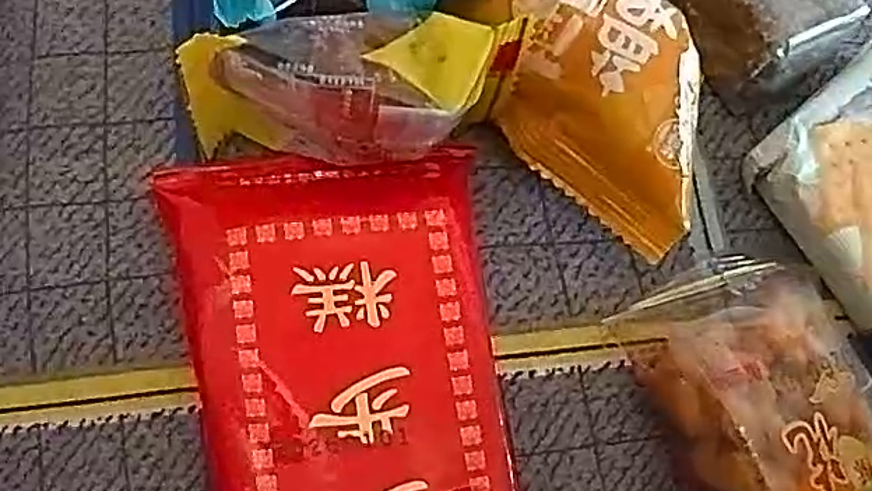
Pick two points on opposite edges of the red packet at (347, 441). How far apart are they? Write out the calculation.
Real span ≈ 5.0 cm
Opposite edges: (208, 461), (502, 419)
Span in pixels = √((502 − 208)² + (461 − 419)²) = 297 px
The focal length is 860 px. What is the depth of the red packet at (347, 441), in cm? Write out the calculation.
Distance = focal length × real span / span in pixels = 860 × 5.0 / 297 = 14.5 cm
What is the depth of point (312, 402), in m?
0.142
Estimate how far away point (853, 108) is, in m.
0.176
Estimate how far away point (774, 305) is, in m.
0.161
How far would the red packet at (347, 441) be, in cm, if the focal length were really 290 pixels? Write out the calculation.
Distance = focal length × real span / span in pixels = 290 × 5.0 / 297 = 4.9 cm
